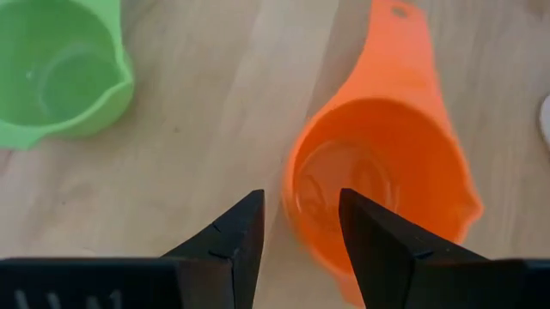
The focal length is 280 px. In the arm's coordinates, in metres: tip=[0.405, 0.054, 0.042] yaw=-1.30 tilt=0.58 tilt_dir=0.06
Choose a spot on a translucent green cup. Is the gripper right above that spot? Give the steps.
Translucent green cup: pixel (59, 73)
Going straight down, the gripper lands at: (285, 209)
Gap right in the image ≈ -0.121 m
Gap up in the image ≈ 0.069 m
Image right, in the arm's axes = (cos(yaw), sin(yaw)) = (cos(-1.30), sin(-1.30)) = (0.267, -0.964)
Image up, in the arm's axes = (-sin(yaw), cos(yaw)) = (0.964, 0.267)
Move = gap right × image right + gap up × image up = -0.121 × (0.267, -0.964) + 0.069 × (0.964, 0.267) = (0.034, 0.135) m
New position = tip + move = (0.405, 0.054) + (0.034, 0.135) = (0.439, 0.189) m
Length of the move = √(0.034² + 0.135²) = 0.139 m
Lined up (within 0.02 m)? 0.139 ≥ 0.02, so no
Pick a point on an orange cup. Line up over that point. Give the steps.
Orange cup: pixel (378, 184)
Going straight down, the gripper lands at: (285, 209)
Gap right in the image ≈ 0.048 m
Gap up in the image ≈ 0.013 m
Image right, in the arm's axes = (cos(yaw), sin(yaw)) = (cos(-1.30), sin(-1.30)) = (0.267, -0.964)
Image up, in the arm's axes = (-sin(yaw), cos(yaw)) = (0.964, 0.267)
Move = gap right × image right + gap up × image up = 0.048 × (0.267, -0.964) + 0.013 × (0.964, 0.267) = (0.025, -0.043) m
New position = tip + move = (0.405, 0.054) + (0.025, -0.043) = (0.430, 0.011) m
Length of the move = √(0.025² + (-0.043)²) = 0.050 m
Lined up before moving (within 0.02 m)? 0.050 ≥ 0.02, so no
